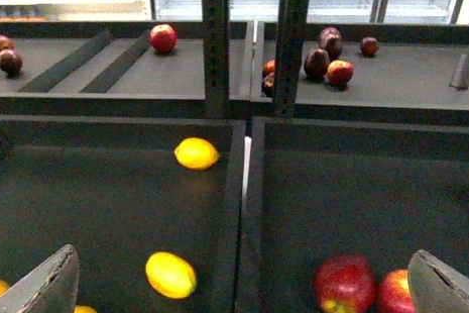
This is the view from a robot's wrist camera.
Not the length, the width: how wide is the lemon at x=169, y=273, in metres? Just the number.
0.078
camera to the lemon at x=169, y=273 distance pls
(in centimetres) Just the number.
55.0
